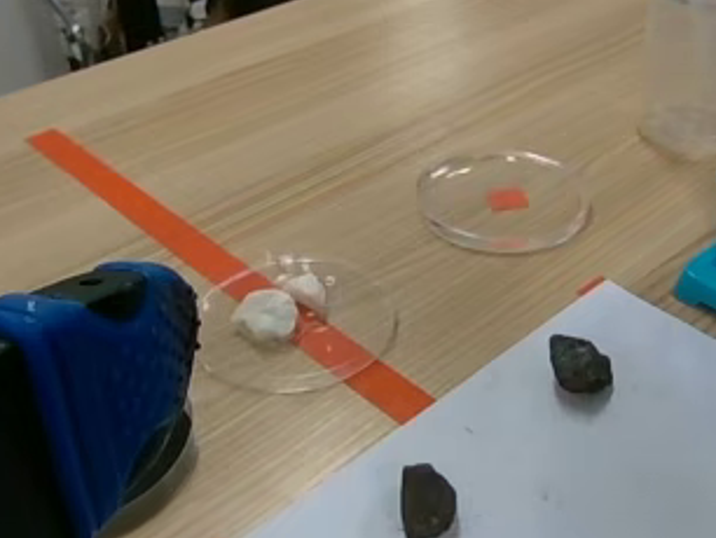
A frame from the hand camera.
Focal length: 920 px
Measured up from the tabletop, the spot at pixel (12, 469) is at 7.7 inches.
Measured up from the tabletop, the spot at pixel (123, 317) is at 7.8 inches.
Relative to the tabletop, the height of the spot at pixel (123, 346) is 7.7 inches.
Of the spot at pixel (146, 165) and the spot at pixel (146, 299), the spot at pixel (146, 165) is lower.
